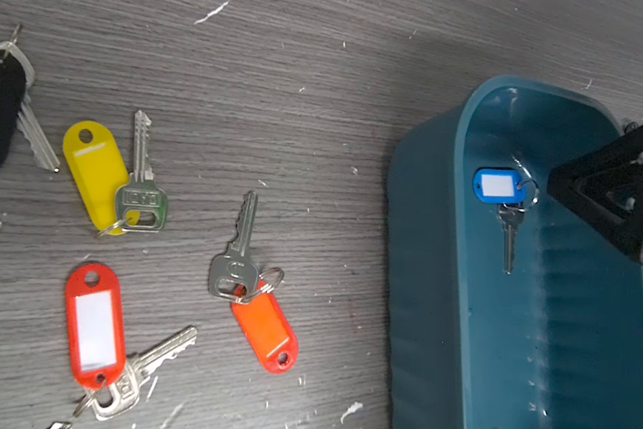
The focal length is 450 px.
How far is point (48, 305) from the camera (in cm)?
19.1
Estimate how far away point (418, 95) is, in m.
0.298
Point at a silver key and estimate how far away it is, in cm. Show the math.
Pixel: (235, 272)
Edges: (230, 301), (244, 200)
Span in pixels = sqrt((244 - 230)^2 + (301 - 200)^2) = 102 px
Real span ≈ 4.9 cm
Distance from the camera = focal length * real span / span in pixels = 450 * 4.9 / 102 = 21.6 cm
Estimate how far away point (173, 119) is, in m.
0.223
